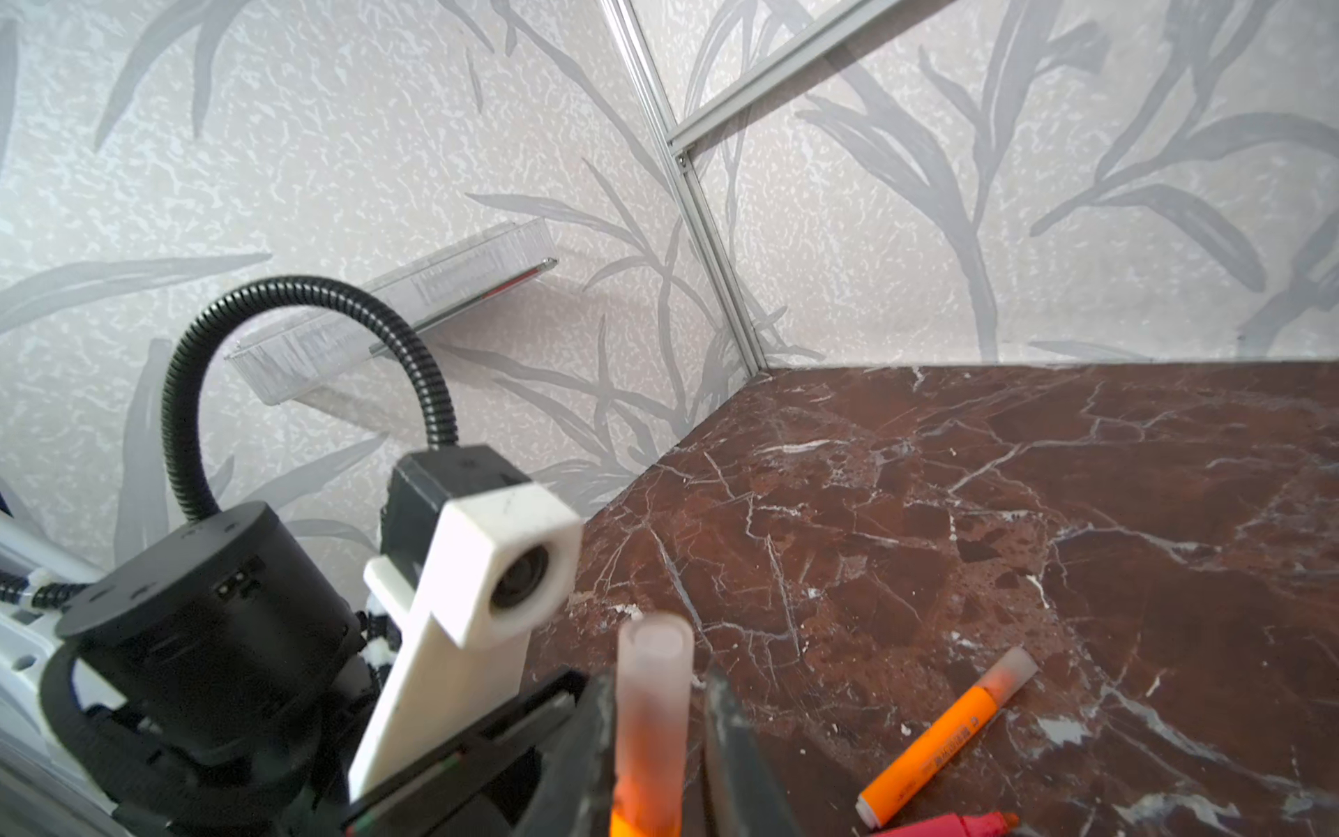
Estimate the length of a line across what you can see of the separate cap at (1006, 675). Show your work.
Actual span ≈ 3.3 cm
Endpoints: (989, 693), (1028, 655)
Apparent span = √((1028 - 989)² + (693 - 655)²) = 54 px
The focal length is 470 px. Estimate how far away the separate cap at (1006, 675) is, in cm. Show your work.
Depth = focal length × actual span / apparent span = 470 × 3.3 / 54 = 28.7 cm
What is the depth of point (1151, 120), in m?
0.39
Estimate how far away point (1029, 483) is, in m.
0.40
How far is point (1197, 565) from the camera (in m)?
0.29
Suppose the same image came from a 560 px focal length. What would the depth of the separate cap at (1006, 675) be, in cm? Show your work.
Depth = focal length × actual span / apparent span = 560 × 3.3 / 54 = 34.2 cm
